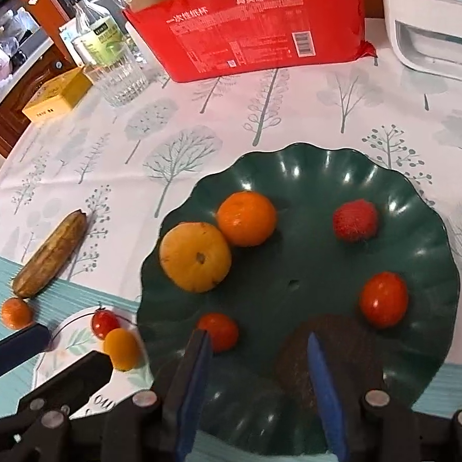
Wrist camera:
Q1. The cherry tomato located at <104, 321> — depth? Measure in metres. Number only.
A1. 0.253

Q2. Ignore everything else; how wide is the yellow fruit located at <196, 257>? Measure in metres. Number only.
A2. 0.050

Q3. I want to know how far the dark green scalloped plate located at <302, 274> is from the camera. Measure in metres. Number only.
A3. 0.236

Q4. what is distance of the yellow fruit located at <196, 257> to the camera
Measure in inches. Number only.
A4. 8.6

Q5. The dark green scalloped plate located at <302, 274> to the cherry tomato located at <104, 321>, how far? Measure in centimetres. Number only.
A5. 17.7

